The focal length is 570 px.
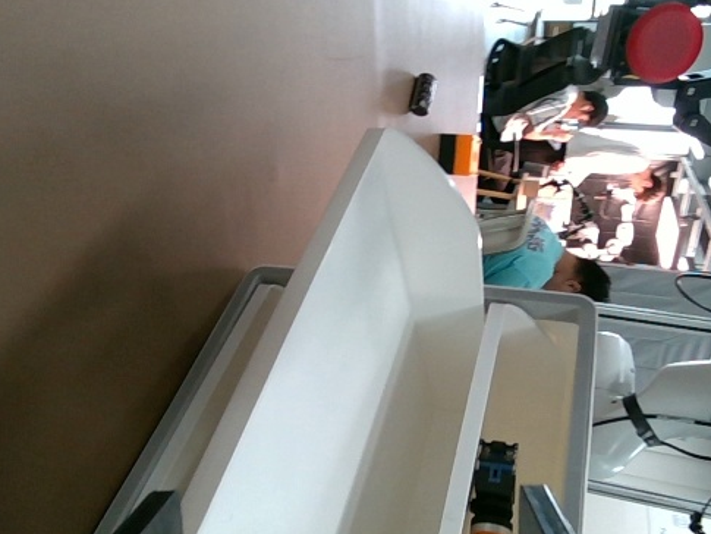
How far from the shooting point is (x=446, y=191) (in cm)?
34.8

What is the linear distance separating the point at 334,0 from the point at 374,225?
364 mm

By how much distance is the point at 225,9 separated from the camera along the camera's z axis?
42.8 centimetres

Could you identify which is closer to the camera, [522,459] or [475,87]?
[522,459]

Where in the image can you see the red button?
(664, 41)

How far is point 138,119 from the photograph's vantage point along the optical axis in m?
0.361

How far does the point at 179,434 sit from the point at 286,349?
0.659ft

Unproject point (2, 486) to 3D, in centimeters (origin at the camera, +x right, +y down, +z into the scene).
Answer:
(-18.2, 11.3, 29.9)

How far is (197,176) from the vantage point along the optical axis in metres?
0.421

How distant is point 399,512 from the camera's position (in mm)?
440

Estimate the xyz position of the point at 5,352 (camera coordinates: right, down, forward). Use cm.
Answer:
(-17.5, 4.3, 29.3)

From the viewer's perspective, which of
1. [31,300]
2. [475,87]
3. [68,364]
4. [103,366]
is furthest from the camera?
[475,87]

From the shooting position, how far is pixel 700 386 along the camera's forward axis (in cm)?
76.3

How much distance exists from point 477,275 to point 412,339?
7.6cm

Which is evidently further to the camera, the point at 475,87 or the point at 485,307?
the point at 475,87

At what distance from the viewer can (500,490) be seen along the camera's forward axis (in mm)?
383

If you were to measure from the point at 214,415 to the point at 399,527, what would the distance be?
0.169 metres

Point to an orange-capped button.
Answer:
(494, 506)

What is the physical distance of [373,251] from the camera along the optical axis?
338 millimetres
